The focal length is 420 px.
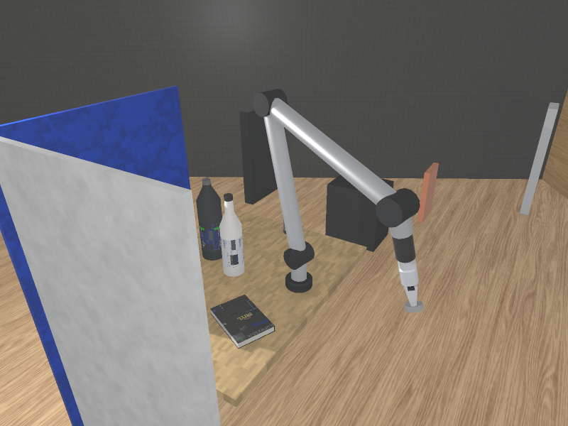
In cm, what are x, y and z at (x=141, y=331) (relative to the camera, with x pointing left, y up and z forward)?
(32.6, -27.3, 96.4)

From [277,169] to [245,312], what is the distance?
449 millimetres

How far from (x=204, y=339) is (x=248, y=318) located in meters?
0.43

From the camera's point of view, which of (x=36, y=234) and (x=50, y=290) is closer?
(x=36, y=234)

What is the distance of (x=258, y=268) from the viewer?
5.031 ft

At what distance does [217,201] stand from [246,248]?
0.26 metres

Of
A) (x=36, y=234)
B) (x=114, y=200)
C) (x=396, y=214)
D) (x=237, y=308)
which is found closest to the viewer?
(x=114, y=200)

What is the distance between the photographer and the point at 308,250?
1370 mm

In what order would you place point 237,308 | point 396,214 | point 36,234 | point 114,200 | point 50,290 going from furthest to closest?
point 237,308 → point 50,290 → point 36,234 → point 396,214 → point 114,200

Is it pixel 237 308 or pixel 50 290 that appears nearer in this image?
pixel 50 290

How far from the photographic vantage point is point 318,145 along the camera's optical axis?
3.564 feet

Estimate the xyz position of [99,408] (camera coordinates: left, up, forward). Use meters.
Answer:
(0.580, -0.616, 1.324)

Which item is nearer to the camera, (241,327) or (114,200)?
(114,200)

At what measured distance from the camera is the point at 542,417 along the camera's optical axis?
203.6 centimetres

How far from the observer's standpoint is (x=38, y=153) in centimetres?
89.4

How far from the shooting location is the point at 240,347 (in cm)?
118.7

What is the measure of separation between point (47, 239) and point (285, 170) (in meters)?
0.66

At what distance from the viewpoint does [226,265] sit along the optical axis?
1479 millimetres

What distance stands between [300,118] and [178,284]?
0.58 m

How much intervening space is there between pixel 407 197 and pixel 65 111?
3.974 ft

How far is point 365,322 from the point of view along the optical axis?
2.64 m

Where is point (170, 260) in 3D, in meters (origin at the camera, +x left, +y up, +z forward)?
(0.212, -0.090, 0.787)

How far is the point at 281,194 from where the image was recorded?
1.30 metres
